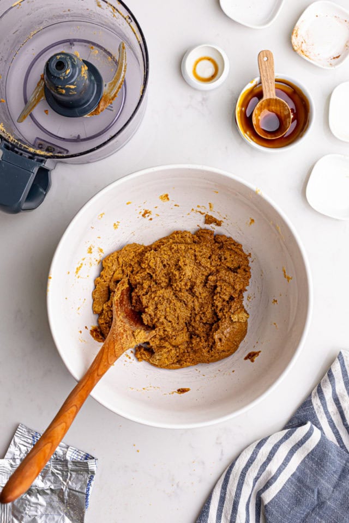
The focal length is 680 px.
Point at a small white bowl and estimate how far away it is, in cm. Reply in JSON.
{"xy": [296, 139], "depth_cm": 72.5}
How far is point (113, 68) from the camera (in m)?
0.701
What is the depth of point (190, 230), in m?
0.726
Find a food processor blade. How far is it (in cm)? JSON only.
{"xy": [76, 86], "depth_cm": 63.7}
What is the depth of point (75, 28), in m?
0.710
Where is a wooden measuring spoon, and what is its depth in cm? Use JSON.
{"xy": [270, 103], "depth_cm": 71.9}
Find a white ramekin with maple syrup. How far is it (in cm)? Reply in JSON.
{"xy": [295, 105], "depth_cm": 73.3}
